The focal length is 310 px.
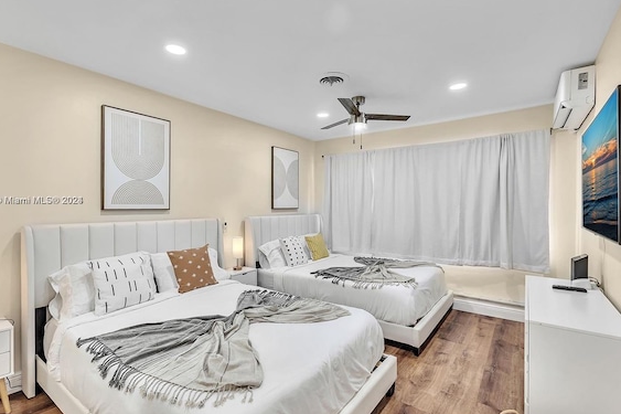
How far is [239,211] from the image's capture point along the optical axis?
421cm

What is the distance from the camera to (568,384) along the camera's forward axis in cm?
173

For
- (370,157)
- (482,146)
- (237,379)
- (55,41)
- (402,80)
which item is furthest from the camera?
(370,157)

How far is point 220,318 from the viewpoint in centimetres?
218

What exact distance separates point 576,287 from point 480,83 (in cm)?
198

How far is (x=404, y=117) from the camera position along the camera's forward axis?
3277 mm

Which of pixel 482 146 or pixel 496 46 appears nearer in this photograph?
pixel 496 46

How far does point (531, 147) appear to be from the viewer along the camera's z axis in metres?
3.88

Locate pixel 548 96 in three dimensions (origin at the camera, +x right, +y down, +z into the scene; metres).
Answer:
(2.60, -1.21, 3.53)

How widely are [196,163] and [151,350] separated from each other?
93.6 inches

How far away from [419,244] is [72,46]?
4.53 m

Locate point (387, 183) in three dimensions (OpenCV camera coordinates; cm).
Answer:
(119, -37, 490)

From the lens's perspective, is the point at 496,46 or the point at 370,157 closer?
the point at 496,46

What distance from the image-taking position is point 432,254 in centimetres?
453

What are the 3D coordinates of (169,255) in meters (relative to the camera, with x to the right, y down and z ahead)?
(-1.36, 0.46, 2.92)

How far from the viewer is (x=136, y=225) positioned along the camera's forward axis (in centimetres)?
289

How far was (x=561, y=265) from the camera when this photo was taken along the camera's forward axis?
3.74 meters

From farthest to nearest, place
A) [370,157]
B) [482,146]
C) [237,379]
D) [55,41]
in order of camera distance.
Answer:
[370,157], [482,146], [55,41], [237,379]

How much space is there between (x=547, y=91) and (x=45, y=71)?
473 centimetres

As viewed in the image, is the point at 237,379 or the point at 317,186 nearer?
the point at 237,379

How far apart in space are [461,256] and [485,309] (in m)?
0.71

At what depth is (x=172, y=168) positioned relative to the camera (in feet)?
11.0

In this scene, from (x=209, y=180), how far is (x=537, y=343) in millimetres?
3378
